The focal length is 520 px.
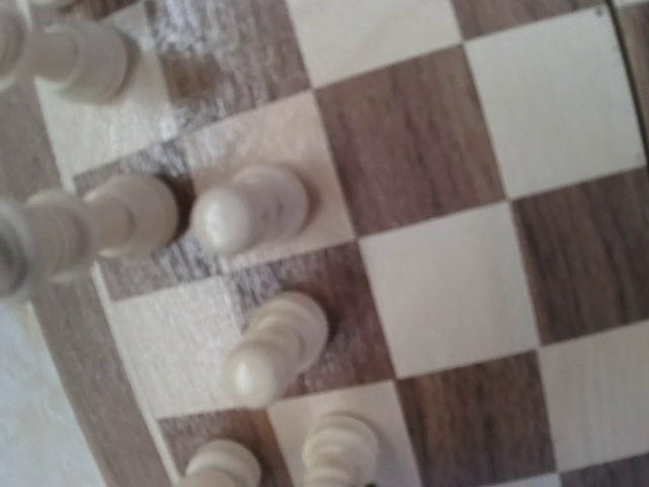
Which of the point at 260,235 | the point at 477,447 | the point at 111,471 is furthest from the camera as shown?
the point at 111,471

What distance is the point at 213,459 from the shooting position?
0.111 metres

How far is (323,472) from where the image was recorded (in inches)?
3.69

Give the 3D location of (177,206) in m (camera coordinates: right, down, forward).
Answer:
(-0.030, -0.008, 0.108)

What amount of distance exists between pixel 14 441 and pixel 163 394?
96 mm

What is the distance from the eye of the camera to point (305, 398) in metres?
0.111

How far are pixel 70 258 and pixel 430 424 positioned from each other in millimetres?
78

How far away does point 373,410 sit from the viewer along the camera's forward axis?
10.8cm

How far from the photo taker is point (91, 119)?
109mm

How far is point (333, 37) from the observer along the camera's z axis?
0.311 feet

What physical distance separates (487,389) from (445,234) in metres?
0.034

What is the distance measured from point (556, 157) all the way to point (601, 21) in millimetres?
27

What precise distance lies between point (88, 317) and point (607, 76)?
12.4 cm

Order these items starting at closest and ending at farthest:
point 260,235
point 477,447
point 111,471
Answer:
point 260,235 → point 477,447 → point 111,471

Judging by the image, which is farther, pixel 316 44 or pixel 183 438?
pixel 183 438

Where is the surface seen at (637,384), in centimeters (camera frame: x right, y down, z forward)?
(6.6, 2.9, 9.5)

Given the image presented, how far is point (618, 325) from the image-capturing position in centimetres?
9.4

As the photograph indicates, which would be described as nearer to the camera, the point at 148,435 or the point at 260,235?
the point at 260,235

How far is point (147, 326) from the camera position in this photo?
0.379 ft

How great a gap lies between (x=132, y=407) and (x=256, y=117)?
7.7 cm

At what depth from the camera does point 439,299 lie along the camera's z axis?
0.329 ft

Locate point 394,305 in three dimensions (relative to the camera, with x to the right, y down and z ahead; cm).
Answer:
(1.5, 1.2, 10.2)

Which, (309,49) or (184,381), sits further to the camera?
(184,381)
